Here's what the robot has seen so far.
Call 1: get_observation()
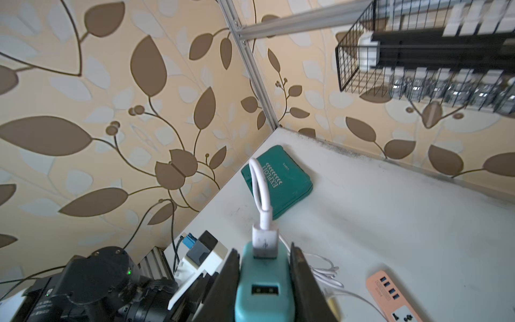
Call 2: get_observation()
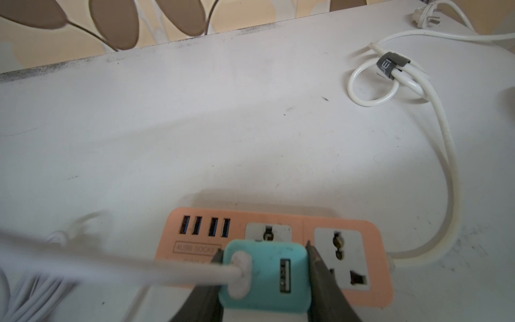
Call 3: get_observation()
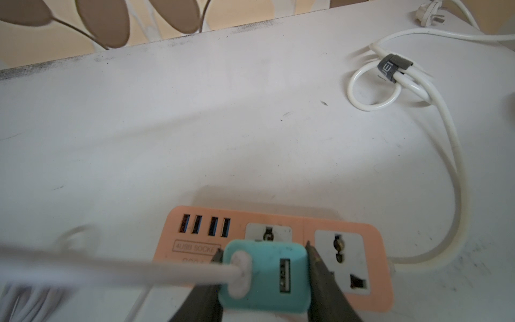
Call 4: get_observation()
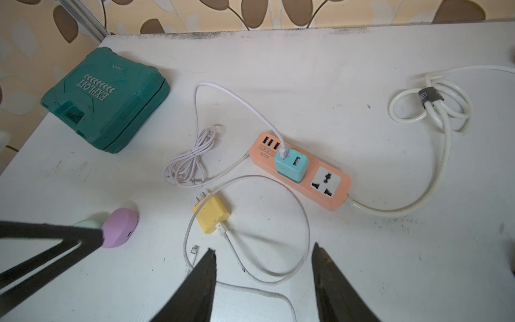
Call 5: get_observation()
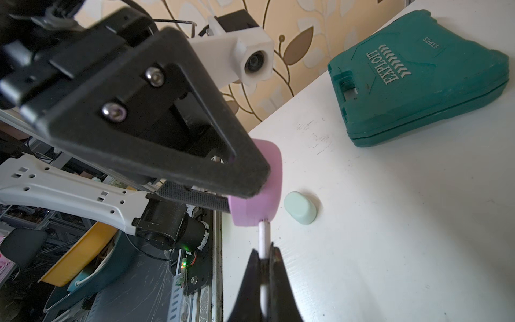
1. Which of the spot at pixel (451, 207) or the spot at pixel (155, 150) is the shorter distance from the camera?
The spot at pixel (155, 150)
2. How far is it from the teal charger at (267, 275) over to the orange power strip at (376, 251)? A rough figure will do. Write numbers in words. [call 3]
Four inches
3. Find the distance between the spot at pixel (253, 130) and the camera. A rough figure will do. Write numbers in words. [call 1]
Thirty-five inches
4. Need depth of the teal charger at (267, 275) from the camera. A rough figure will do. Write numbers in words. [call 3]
Three inches
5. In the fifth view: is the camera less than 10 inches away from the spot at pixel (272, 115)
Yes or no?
No
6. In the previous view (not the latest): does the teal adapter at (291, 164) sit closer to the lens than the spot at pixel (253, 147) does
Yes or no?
Yes
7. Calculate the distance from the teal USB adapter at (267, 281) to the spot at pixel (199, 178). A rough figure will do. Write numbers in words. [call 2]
Five inches
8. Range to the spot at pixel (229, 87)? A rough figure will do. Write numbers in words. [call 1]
Twenty-nine inches
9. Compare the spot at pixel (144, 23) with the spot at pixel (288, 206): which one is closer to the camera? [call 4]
The spot at pixel (288, 206)
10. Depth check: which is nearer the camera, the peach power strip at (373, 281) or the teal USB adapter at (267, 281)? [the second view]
The teal USB adapter
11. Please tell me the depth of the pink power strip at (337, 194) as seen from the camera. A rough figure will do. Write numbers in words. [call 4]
Ten inches
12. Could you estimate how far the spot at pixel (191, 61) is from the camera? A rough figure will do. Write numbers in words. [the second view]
Thirteen inches
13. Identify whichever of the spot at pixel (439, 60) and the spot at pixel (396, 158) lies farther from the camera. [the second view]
The spot at pixel (439, 60)
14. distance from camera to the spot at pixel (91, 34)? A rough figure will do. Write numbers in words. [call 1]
Eighteen inches
